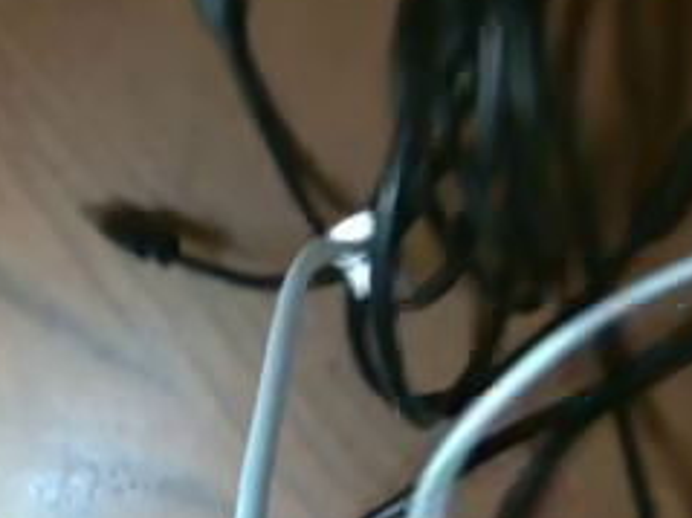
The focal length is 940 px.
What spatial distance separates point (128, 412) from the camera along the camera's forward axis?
0.855 feet

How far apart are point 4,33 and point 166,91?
0.181 feet

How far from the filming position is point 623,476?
0.24m

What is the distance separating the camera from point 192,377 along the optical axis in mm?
260

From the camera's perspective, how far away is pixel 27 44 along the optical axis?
276mm

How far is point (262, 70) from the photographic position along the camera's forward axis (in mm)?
267

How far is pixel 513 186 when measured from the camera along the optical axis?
0.838ft

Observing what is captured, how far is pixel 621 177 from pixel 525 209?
0.02m

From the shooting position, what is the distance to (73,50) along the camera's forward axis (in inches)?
10.79

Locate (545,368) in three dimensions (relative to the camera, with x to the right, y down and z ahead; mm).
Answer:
(50, 29, 250)

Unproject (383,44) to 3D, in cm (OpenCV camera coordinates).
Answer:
(0.9, -5.7, 26.4)

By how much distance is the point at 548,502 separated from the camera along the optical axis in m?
0.25

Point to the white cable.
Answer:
[267,432]

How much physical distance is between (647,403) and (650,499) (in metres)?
0.02

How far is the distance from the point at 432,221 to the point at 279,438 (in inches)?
2.81
